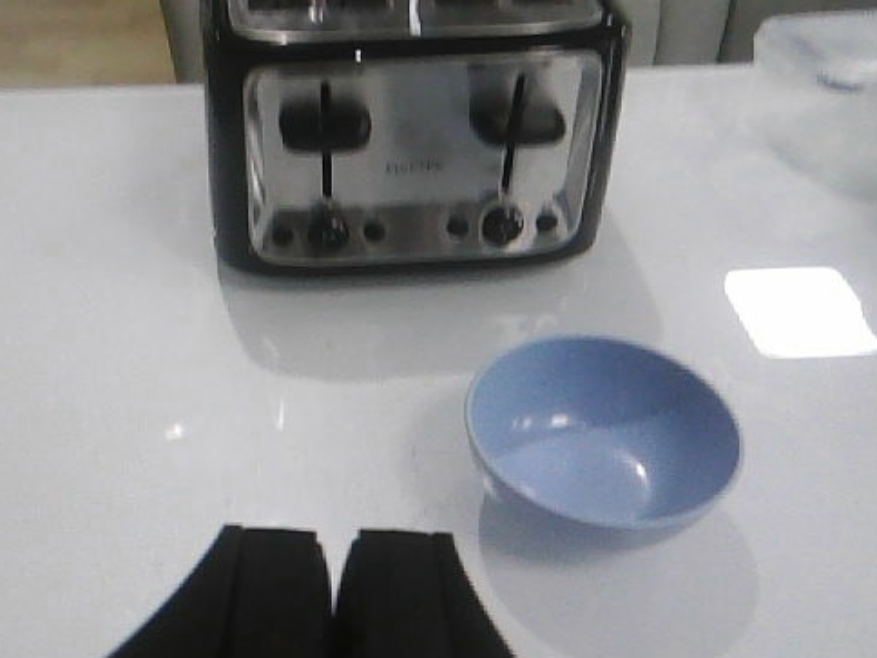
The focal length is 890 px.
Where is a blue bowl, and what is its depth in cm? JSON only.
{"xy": [600, 432], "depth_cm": 50.0}
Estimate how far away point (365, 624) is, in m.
0.09
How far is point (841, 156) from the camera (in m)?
0.71
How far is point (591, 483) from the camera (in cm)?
48.3
